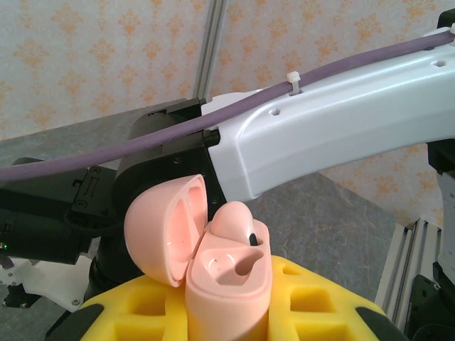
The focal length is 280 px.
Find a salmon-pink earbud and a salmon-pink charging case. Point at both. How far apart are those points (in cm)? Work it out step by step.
Salmon-pink earbud: at (232, 223), depth: about 8.2 cm
Salmon-pink charging case: at (190, 251), depth: about 7.3 cm
Gap across the image: about 1.3 cm
Depth gap = 8.2 - 7.3 = 0.9 cm
Straight-line distance = sqrt(gap across the image^2 + depth gap^2) = sqrt(1.3^2 + 0.9^2) = 1.6 cm
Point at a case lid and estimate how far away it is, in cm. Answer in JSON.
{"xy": [166, 218], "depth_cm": 6.1}
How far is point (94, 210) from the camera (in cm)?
18.0
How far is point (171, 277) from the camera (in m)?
0.061
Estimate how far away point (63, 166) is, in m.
0.138
